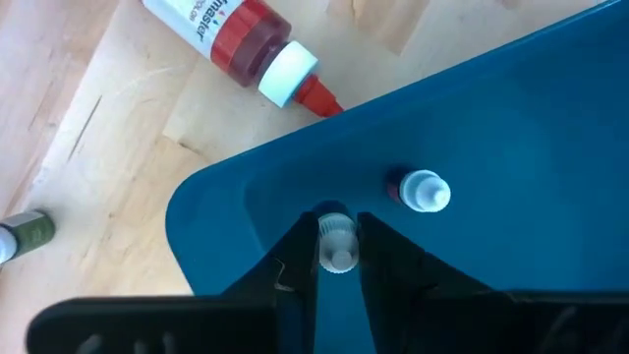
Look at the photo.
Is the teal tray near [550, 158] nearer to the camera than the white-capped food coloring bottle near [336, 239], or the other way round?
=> white-capped food coloring bottle
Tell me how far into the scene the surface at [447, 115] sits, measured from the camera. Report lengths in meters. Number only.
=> 0.163
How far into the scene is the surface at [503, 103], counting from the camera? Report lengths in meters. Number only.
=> 0.164
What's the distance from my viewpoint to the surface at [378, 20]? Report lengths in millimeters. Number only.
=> 159
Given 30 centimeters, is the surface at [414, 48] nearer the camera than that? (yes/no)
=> yes
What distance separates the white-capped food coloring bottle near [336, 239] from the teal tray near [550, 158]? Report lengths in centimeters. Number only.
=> 14.1
